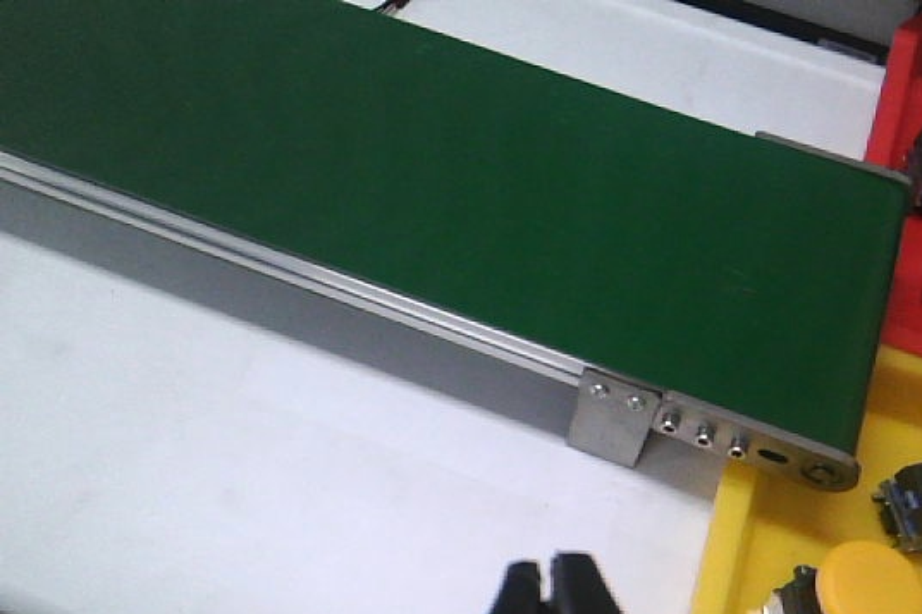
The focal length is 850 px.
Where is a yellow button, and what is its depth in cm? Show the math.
Pixel: (869, 589)
Endpoints: (823, 610), (921, 578)
Span in the image = √((921 - 823)² + (610 - 578)²) = 103 px
True span ≈ 3.7 cm
Depth = focal length × true span / span in the image = 850 × 3.7 / 103 = 30.5 cm
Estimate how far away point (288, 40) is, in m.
0.410
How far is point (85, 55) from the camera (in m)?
0.402
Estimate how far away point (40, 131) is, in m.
0.377
